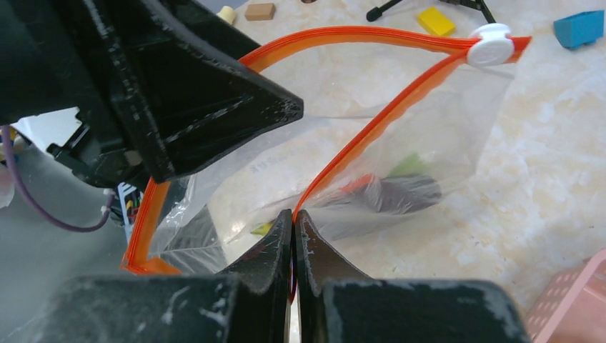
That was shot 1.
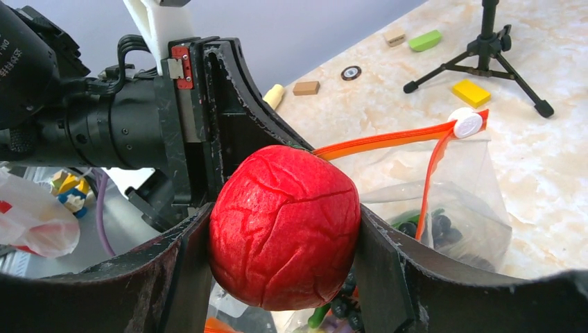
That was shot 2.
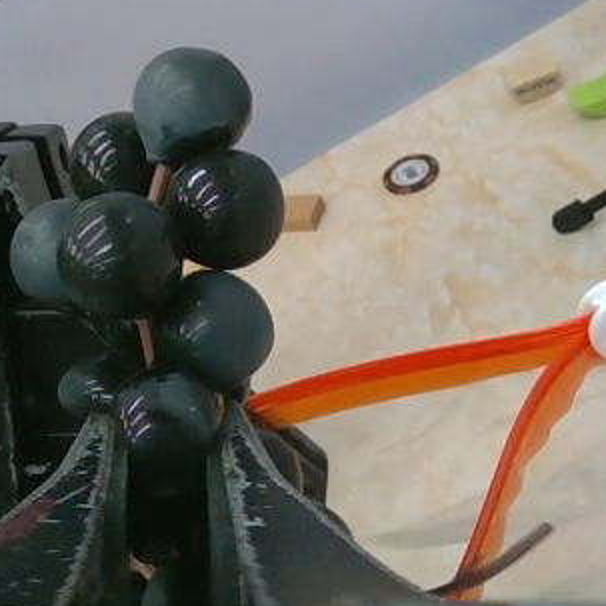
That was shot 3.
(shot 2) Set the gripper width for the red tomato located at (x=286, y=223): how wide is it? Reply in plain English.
Approximately 58 mm.

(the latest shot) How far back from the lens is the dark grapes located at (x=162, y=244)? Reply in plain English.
About 136 mm.

